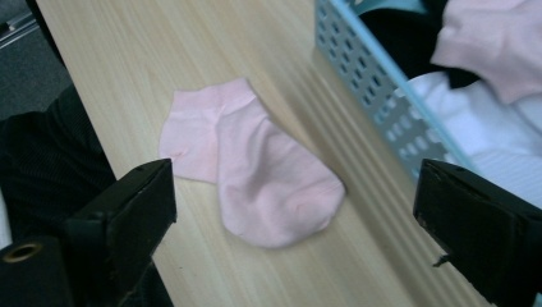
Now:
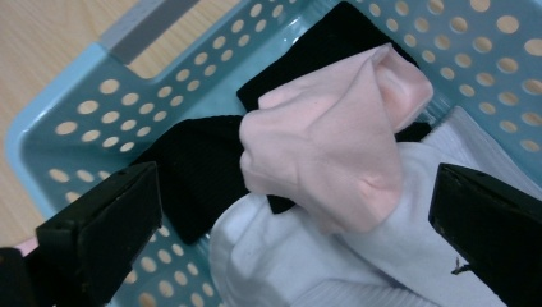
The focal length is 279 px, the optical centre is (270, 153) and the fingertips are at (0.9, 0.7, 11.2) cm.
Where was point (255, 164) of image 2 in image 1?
[461, 31]
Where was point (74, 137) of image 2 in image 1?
out of view
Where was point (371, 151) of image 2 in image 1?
out of view
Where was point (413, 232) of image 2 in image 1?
out of view
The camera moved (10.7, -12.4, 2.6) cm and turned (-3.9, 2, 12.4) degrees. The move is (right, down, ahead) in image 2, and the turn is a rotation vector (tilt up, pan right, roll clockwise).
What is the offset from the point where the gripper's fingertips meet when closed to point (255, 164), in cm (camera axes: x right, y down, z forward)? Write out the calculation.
Match in image 1: (461, 31)
Lens distortion: small
Corrected for the turn = (461, 31) rotated by (3.9, -2, -12.4) degrees = (421, -28)
Parallax in y = -28 - 164 = -192 px
Pixels from centre = -28 - 153 = -181 px
Depth = (focal length * move down - pixels from centre * move ahead) / parallax = (279 * (-12.4) - (-181) * 2.6) / (-192) = (-3459.6 - (-470.6)) / (-192) = -2989 / (-192) = 15.6 cm
Right of the camera = (x - centre x) * depth / focal length = (255 - 270) * 15.6 / 279 = -0.8 cm
Down from the camera = (y - centre y) * depth / focal length = (164 - 153) * 15.6 / 279 = 0.6 cm
From the fingertips = (right, down, depth) - fingertips = (-0.8, 0.6, 15.6) - (0.9, 0.7, 11.2) = (-1.7, -0.1, 4.4) cm
Would closing now pinch that exact spot? no
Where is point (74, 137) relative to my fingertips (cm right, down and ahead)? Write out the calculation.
Match in image 1: out of view, so can't triangulate
Estimated depth ≈ 14.6 cm
Right of the camera = (x - centre x) * depth / focal length = (74 - 270) * 14.6 / 279 = -10.3 cm
Down from the camera = (y - centre y) * depth / focal length = (137 - 153) * 14.6 / 279 = -0.8 cm
From the fingertips = (right, down, depth) - fingertips = (-10.3, -0.8, 14.6) - (0.9, 0.7, 11.2) = (-11.2, -1.5, 3.4) cm
Would closing now pinch that exact spot? no
